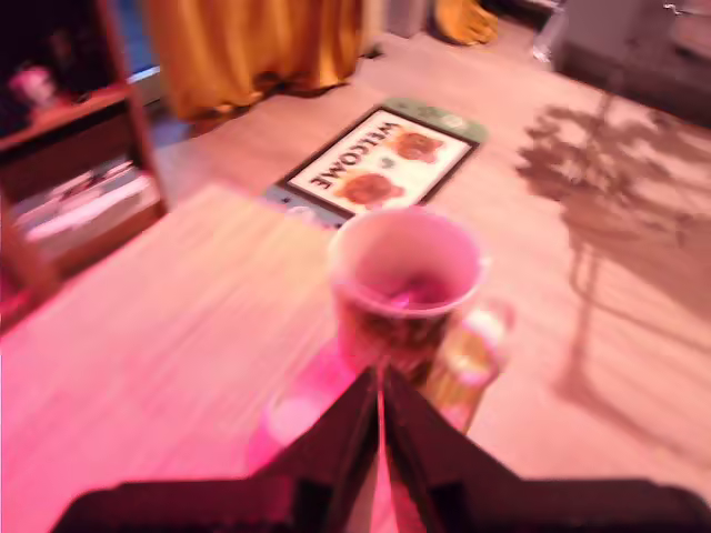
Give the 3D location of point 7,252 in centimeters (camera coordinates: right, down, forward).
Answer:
(-31.4, -1.6, 45.0)

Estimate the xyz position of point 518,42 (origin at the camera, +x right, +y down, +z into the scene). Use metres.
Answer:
(0.765, -1.095, 2.420)

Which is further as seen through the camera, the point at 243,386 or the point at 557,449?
the point at 557,449

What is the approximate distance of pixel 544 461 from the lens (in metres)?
1.022

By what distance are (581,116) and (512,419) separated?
139.6 centimetres

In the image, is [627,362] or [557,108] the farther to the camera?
[557,108]

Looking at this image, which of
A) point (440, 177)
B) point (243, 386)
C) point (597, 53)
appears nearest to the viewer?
point (243, 386)

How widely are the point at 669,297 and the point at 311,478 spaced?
60.07 inches

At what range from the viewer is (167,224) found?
38.7 centimetres

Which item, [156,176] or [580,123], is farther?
[580,123]

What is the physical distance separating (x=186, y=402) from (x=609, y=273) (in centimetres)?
136.5

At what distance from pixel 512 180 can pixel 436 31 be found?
3.807 ft

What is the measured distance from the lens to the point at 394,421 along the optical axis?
98mm

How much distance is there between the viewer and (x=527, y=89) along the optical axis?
2095 millimetres

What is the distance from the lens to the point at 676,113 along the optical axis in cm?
205.7

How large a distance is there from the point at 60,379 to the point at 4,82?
955mm

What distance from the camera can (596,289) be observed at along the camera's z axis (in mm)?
1354

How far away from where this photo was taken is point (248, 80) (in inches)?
69.58

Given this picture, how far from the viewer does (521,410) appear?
1.097 metres

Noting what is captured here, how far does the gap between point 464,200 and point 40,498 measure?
1.450 meters

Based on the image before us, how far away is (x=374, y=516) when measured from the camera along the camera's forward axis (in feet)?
0.817

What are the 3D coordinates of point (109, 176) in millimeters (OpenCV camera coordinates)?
(-608, -231, 1229)

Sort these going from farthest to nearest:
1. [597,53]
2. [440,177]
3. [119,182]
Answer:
[597,53]
[440,177]
[119,182]
